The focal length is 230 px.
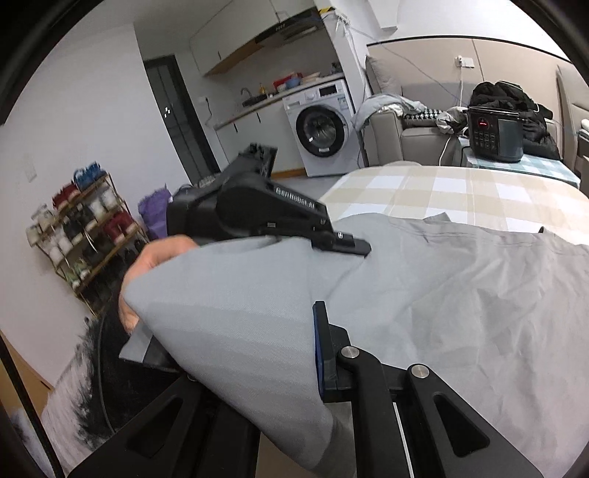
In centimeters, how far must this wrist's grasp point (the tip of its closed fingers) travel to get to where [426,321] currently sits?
10.5

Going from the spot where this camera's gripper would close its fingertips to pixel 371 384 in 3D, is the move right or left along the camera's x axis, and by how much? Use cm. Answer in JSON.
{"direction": "right", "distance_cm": 2.2}

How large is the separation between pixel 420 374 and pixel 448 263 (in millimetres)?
169

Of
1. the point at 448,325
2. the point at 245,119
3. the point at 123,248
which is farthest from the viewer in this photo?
the point at 245,119

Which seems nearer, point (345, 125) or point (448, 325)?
point (448, 325)

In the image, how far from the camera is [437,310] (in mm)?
158

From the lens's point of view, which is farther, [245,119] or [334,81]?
[245,119]

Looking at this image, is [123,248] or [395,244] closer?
[395,244]

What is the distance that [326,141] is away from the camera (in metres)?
1.787

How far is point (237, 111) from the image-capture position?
241.7cm

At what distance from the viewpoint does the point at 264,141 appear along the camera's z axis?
2.182 metres

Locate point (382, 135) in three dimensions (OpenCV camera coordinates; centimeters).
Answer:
(54.4, -79.2, 129.1)

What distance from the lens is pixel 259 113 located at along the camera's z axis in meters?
1.980

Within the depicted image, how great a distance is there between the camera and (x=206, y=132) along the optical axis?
2.371 m

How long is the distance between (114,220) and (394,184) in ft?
5.131

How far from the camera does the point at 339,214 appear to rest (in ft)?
1.302

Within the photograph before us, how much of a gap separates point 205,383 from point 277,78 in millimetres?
2727

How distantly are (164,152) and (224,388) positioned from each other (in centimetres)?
200.8

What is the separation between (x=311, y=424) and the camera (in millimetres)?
61

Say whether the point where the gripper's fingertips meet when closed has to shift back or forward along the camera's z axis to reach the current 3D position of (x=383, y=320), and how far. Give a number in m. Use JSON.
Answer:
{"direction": "forward", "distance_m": 0.040}

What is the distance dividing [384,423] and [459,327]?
0.138 metres

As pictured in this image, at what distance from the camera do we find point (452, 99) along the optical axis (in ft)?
3.932

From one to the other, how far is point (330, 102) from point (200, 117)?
176.8cm

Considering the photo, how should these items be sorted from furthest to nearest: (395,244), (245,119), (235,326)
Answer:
(245,119) > (395,244) > (235,326)

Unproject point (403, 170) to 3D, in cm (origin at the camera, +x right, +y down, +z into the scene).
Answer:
(24.8, -20.1, 47.9)

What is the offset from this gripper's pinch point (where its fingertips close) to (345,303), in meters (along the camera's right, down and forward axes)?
(0.036, 0.006, 0.054)

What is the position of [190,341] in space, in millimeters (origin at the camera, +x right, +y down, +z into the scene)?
(-40, 32, 68)
